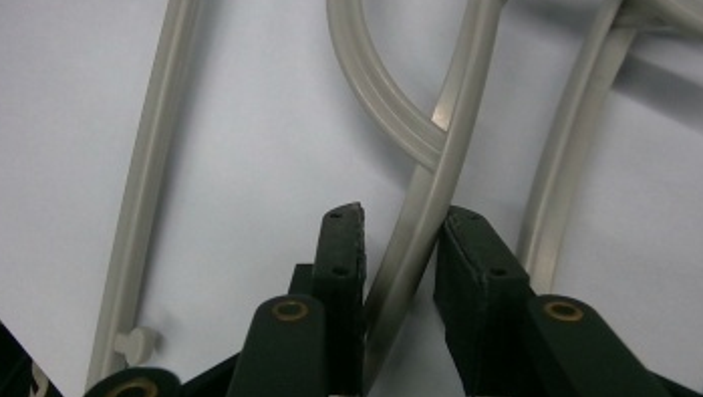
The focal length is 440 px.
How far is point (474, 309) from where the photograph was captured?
71 mm

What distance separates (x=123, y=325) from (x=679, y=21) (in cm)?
15.1

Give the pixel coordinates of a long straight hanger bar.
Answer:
[154,154]

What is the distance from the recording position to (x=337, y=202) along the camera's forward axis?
11.6cm

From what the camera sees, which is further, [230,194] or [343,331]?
[230,194]

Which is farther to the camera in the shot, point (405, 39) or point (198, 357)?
point (405, 39)

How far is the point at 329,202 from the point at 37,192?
0.341ft

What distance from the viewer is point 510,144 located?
0.369 feet

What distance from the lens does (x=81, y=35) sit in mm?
163

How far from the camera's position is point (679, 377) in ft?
0.286

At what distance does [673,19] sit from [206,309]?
0.130 m

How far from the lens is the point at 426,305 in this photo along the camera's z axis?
9.2 cm

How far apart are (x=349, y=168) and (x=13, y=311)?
0.386 ft

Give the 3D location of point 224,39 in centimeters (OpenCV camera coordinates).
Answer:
(-4.1, -5.2, 14.6)

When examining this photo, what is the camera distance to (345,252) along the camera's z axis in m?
0.078

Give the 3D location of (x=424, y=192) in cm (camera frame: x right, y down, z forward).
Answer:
(1.5, -0.1, 8.9)

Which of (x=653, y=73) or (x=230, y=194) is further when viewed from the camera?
(x=230, y=194)

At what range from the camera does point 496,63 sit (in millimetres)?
118
